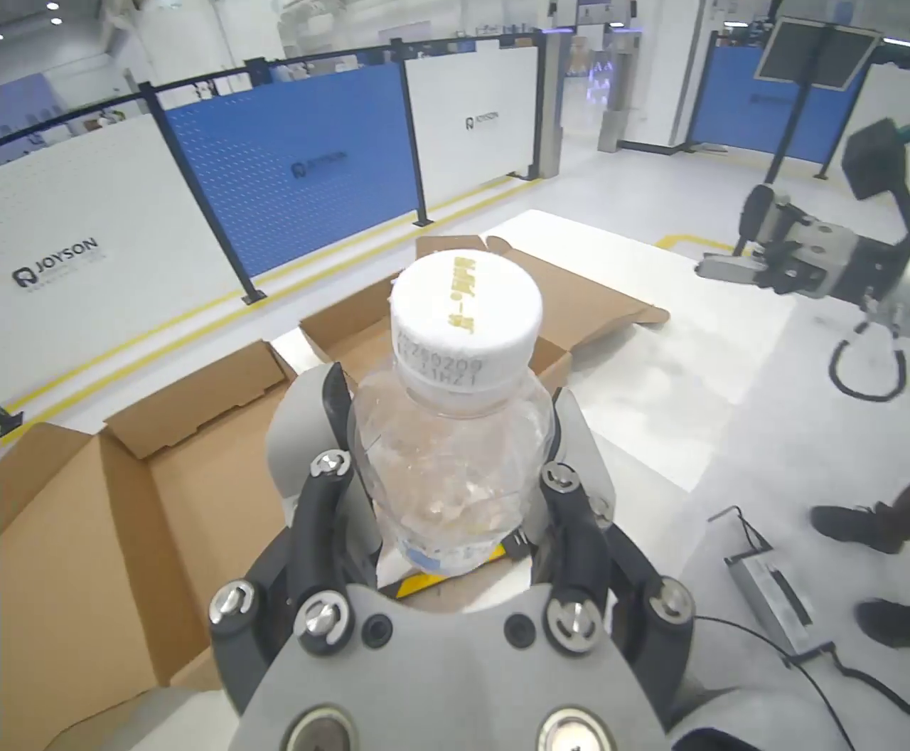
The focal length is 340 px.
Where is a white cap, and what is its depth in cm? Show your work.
Location: (466, 311)
Edge pixels: (391, 324), (541, 319)
Size in the image = sqrt((541 - 391)^2 + (324 - 319)^2) = 150 px
Real size ≈ 3.4 cm
Depth = focal length * real size / size in the image = 340 * 3.4 / 150 = 7.7 cm
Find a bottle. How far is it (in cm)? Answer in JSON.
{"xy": [450, 429], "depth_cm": 9.2}
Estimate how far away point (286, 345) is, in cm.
56.0
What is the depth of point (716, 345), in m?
0.497
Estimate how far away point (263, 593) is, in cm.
7.3
